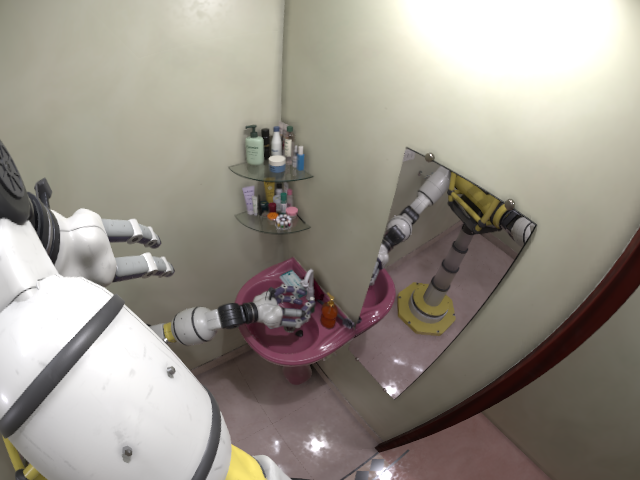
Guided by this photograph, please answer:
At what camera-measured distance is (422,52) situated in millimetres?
447

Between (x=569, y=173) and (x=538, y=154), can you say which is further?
(x=538, y=154)

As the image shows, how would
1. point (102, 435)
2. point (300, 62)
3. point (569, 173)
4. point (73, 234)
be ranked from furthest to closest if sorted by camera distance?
point (300, 62), point (569, 173), point (73, 234), point (102, 435)

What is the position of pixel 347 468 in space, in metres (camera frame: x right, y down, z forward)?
(0.176, 1.463, 1.277)

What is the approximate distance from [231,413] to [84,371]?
1.890 meters

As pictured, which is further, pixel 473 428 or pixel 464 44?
pixel 473 428

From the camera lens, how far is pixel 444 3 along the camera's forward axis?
34.6cm

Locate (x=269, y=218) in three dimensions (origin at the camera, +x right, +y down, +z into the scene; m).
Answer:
(-0.216, -0.092, 1.134)

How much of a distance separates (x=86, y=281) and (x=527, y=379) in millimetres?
752

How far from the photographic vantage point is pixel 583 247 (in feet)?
1.036

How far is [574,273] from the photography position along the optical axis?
1.118ft

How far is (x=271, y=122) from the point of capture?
100.5 cm

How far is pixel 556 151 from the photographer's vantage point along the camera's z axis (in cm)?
31.4

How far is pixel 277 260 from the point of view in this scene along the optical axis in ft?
5.000

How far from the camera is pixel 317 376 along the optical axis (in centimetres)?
179.3

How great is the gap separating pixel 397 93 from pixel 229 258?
42.15 inches

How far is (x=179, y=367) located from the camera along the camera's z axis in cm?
14.7

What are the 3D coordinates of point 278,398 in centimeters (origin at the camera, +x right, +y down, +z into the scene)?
(-29.0, 110.8, 164.0)

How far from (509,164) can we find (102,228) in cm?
63.6

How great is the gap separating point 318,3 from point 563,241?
88.7 cm

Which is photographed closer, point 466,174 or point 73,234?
point 73,234

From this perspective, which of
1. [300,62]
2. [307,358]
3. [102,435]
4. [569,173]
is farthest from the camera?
[307,358]

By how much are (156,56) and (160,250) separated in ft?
2.528
